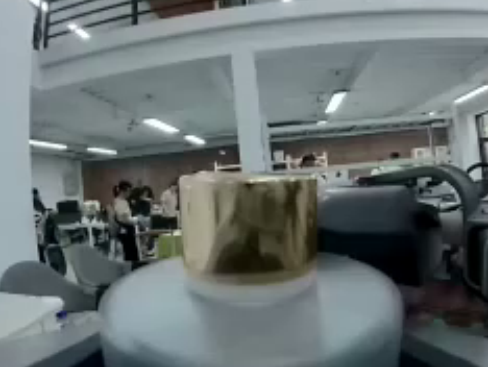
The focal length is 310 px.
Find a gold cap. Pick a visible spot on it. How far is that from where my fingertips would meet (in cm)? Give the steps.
Where the fingertips would meet: pixel (272, 311), depth: about 11.0 cm
Gold cap: pixel (247, 230), depth: about 7.7 cm
Forward = object depth - fingertip depth = 7.7 - 11.0 = -3.3 cm
Right of the fingertips: about -0.9 cm
Down from the fingertips: about -3.8 cm
Distance = sqrt(forward^2 + right^2 + down^2) = sqrt((-3.3)^2 + (-0.9)^2 + (-3.8)^2) = 5.1 cm
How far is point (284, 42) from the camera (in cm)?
306.4
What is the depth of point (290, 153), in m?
5.844
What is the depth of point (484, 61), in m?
3.493
